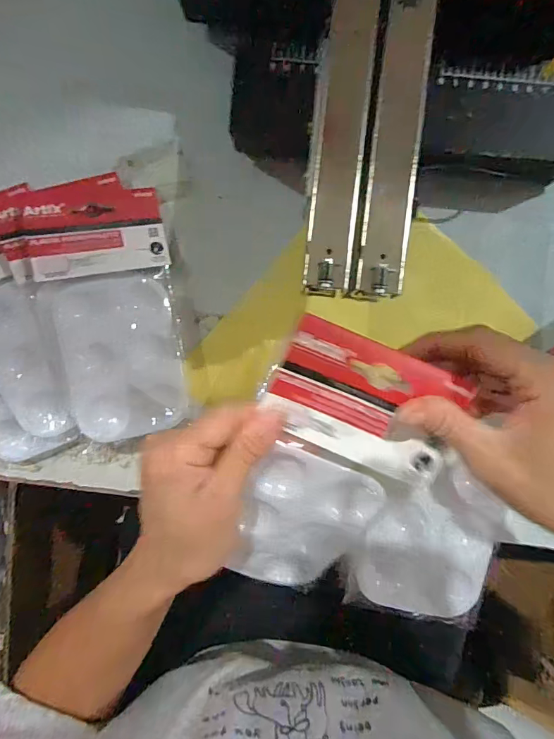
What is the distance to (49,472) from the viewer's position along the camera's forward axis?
1.224 ft

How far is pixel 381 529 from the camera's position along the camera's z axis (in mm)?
285

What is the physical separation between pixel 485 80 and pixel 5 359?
40.7 cm

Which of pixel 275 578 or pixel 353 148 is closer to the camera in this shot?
pixel 353 148

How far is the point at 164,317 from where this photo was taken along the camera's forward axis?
1.115 feet

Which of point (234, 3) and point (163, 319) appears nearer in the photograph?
point (234, 3)

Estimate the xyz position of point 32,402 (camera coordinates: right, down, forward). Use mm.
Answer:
(-196, 26, 337)

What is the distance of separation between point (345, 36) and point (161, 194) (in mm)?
174

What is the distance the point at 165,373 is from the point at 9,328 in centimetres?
12.6

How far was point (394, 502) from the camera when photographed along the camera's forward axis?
0.282m

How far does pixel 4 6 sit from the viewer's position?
0.337 metres

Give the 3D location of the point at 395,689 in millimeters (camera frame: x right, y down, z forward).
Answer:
(81, 218, 285)

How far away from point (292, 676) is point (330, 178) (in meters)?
0.314

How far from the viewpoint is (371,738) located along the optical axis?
0.832ft

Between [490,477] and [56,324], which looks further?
[56,324]

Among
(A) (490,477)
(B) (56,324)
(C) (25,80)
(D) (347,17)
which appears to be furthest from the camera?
(C) (25,80)

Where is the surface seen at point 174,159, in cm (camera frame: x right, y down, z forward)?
(-8.2, -16.8, 33.5)

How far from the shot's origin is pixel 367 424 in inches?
8.68

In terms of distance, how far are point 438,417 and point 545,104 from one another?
252 mm

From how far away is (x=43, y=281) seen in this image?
1.035 feet

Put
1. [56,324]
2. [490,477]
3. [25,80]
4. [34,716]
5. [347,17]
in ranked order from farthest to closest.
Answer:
[25,80]
[56,324]
[34,716]
[347,17]
[490,477]

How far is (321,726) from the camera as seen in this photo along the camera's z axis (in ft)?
0.839

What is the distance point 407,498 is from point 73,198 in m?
0.330
